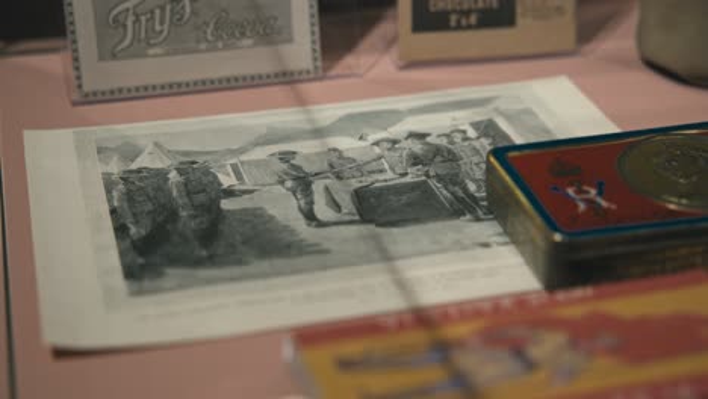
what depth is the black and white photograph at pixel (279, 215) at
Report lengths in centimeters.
Approximately 64.9 cm.
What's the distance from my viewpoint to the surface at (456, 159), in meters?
About 0.686 m.
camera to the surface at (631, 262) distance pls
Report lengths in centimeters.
That's 59.1 cm.
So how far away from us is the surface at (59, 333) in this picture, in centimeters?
About 58.5 cm from the camera.
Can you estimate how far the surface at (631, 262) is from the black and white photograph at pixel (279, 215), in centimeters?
It's about 14.5 cm.
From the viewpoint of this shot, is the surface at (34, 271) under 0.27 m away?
nope
